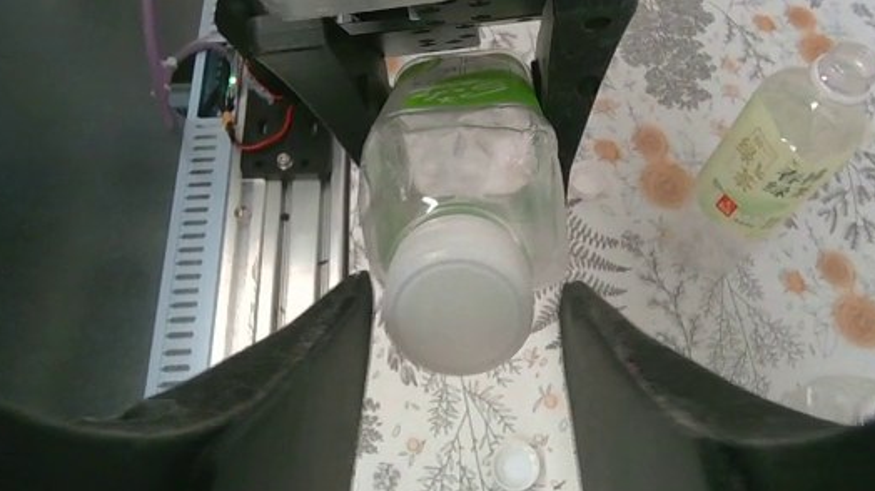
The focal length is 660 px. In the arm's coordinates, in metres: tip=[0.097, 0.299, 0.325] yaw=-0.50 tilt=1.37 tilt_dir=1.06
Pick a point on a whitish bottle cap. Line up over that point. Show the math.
Whitish bottle cap: pixel (456, 306)
Where the gripper would land: (464, 293)
Offset right in the picture ~ -0.003 m
Offset up in the picture ~ -0.007 m
Picture right, in the arm's axes = (cos(yaw), sin(yaw)) = (cos(-0.50), sin(-0.50)) = (0.878, -0.479)
Picture up, in the arm's axes = (-sin(yaw), cos(yaw)) = (0.479, 0.878)
Move = offset right * picture right + offset up * picture up = -0.003 * (0.878, -0.479) + (-0.007) * (0.479, 0.878) = (-0.006, -0.005) m
Goal = tip + move = (0.097, 0.299) + (-0.006, -0.005) = (0.091, 0.294) m
Distance to move = sqrt((-0.006)**2 + (-0.005)**2) = 0.008 m
Lined up to begin with (within 0.02 m)? 0.008 < 0.02, so yes
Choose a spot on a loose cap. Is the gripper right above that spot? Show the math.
Loose cap: pixel (515, 466)
Where the gripper would land: (464, 293)
Offset right in the picture ~ 0.050 m
Offset up in the picture ~ 0.003 m
Picture right, in the arm's axes = (cos(yaw), sin(yaw)) = (cos(-0.50), sin(-0.50)) = (0.878, -0.479)
Picture up, in the arm's axes = (-sin(yaw), cos(yaw)) = (0.479, 0.878)
Move = offset right * picture right + offset up * picture up = 0.050 * (0.878, -0.479) + 0.003 * (0.479, 0.878) = (0.045, -0.021) m
Goal = tip + move = (0.097, 0.299) + (0.045, -0.021) = (0.142, 0.278) m
Distance to move = sqrt(0.045**2 + (-0.021)**2) = 0.050 m
Lined up (within 0.02 m)? 0.050 >= 0.02, so no
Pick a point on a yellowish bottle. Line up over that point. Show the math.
Yellowish bottle: pixel (775, 157)
Where the gripper would land: (464, 293)
Offset right in the picture ~ 0.178 m
Offset up in the picture ~ 0.144 m
Picture right, in the arm's axes = (cos(yaw), sin(yaw)) = (cos(-0.50), sin(-0.50)) = (0.878, -0.479)
Picture up, in the arm's axes = (-sin(yaw), cos(yaw)) = (0.479, 0.878)
Move = offset right * picture right + offset up * picture up = 0.178 * (0.878, -0.479) + 0.144 * (0.479, 0.878) = (0.225, 0.041) m
Goal = tip + move = (0.097, 0.299) + (0.225, 0.041) = (0.322, 0.340) m
Distance to move = sqrt(0.225**2 + 0.041**2) = 0.229 m
Lined up to begin with (within 0.02 m)? 0.229 >= 0.02, so no
